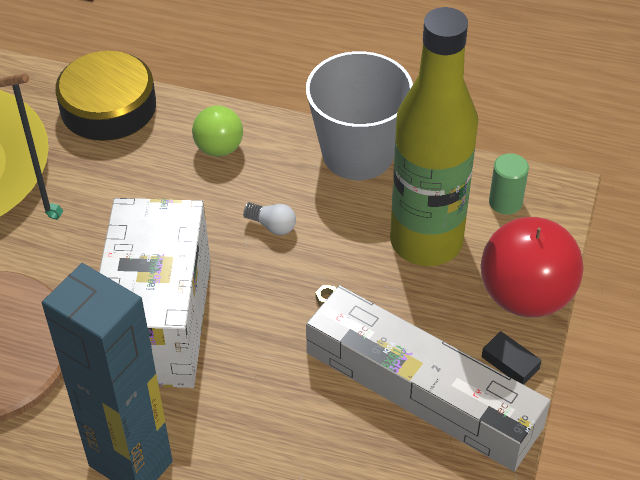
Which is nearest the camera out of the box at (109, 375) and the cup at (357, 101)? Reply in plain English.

The box is nearer the lens.

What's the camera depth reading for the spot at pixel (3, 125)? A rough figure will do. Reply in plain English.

I'd say 1.13m.

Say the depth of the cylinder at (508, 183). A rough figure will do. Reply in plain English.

It's 1.05m away.

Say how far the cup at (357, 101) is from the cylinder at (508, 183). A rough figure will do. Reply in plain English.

About 0.16m.

